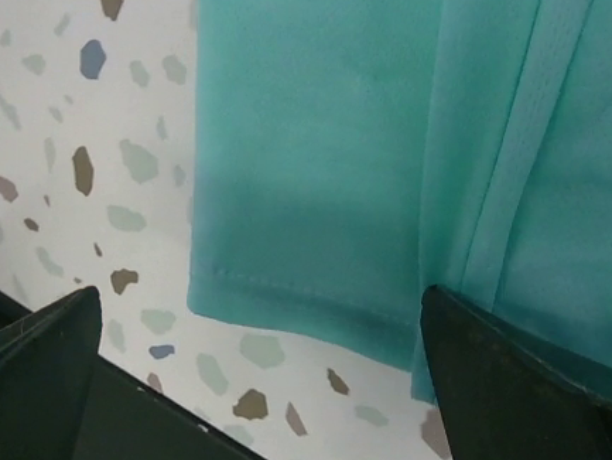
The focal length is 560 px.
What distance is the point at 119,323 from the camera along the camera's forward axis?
0.777 ft

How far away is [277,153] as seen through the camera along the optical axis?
0.160 m

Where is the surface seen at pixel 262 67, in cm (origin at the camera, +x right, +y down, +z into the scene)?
(-1.2, -4.5, 15.5)

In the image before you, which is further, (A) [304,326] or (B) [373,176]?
(A) [304,326]

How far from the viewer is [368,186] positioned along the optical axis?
15.3cm

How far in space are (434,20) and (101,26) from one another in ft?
0.382

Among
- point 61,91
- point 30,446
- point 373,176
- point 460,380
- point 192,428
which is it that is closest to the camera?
point 30,446

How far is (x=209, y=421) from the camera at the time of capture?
0.741ft

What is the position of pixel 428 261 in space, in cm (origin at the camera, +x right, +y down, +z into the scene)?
(3.2, 0.8, 14.8)

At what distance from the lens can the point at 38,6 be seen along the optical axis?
20.0 cm

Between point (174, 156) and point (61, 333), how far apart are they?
0.287ft

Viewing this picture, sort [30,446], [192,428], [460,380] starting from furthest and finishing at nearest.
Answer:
[192,428]
[460,380]
[30,446]

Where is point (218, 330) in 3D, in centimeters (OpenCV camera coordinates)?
(-3.3, 3.8, 20.6)

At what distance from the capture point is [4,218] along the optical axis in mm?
258

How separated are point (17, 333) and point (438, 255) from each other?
0.100 metres

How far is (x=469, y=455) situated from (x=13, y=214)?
0.225 metres

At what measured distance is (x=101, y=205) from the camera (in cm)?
21.8

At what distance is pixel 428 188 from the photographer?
142 mm

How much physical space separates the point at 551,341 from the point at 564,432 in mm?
60

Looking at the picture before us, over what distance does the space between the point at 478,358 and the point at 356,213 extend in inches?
2.21

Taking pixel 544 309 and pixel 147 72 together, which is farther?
pixel 147 72

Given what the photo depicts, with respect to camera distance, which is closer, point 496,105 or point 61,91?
point 496,105

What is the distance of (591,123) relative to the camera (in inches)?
4.78
